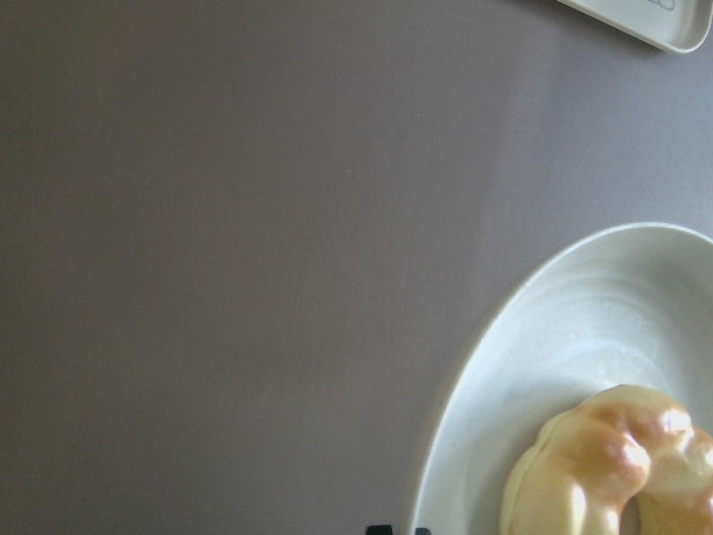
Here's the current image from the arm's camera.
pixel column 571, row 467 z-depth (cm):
15
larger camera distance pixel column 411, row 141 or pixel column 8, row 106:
pixel column 411, row 141
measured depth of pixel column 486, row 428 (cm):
15
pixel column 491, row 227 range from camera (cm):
38
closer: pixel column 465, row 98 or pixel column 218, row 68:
pixel column 218, row 68
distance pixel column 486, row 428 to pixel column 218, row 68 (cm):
25
